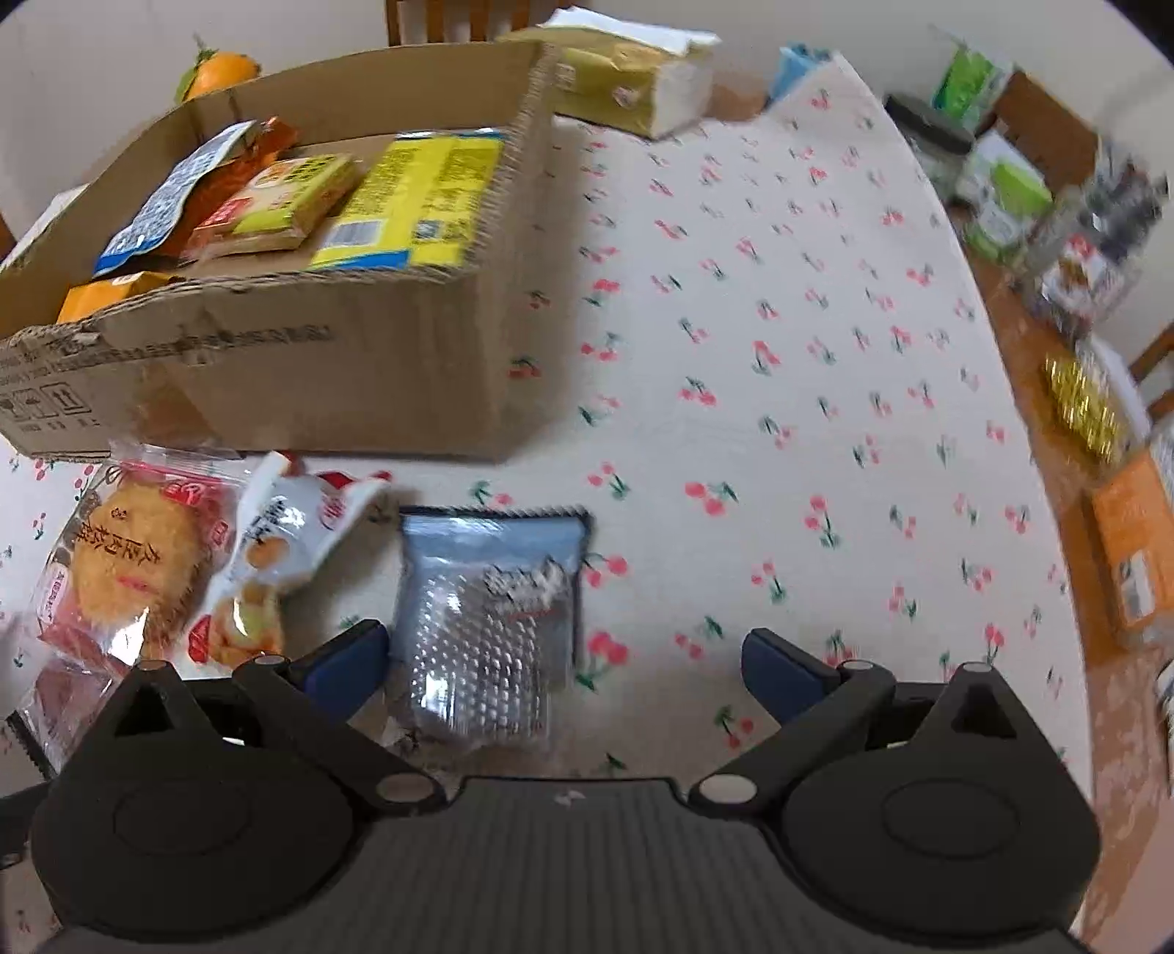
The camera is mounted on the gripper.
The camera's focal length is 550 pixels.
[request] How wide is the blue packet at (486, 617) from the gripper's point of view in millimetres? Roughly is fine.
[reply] 51
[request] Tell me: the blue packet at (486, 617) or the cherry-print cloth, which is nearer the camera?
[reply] blue packet
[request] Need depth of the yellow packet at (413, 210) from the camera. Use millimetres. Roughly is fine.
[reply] 195
